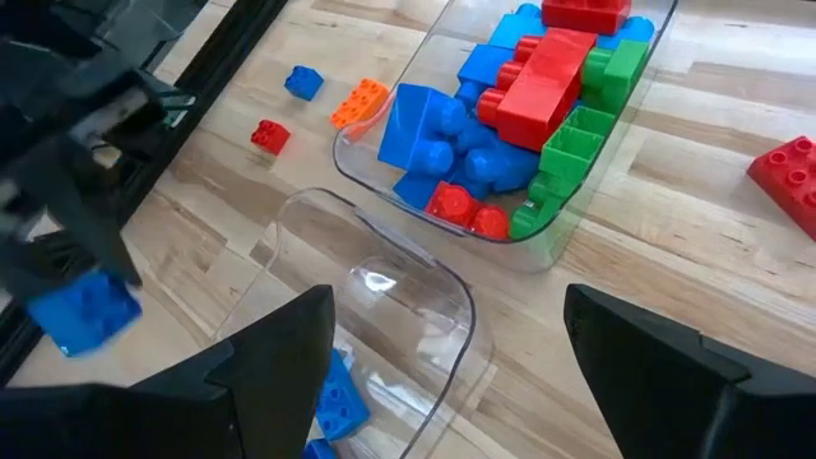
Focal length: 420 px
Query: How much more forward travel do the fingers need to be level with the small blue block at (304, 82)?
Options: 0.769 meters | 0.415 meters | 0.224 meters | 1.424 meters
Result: 0.415 meters
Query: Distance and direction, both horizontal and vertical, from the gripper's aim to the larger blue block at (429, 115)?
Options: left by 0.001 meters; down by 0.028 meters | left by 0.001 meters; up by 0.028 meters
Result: left by 0.001 meters; up by 0.028 meters
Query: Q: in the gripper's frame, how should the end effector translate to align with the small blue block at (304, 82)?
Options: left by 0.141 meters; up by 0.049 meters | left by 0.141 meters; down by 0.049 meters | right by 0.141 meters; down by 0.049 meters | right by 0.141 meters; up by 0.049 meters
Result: left by 0.141 meters; up by 0.049 meters
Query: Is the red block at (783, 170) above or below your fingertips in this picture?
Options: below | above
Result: above
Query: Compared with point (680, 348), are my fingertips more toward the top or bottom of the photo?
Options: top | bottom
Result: top
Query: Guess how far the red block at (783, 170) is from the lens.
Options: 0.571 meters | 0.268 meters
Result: 0.268 meters
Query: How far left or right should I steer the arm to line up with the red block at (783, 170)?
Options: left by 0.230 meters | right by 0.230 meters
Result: right by 0.230 meters
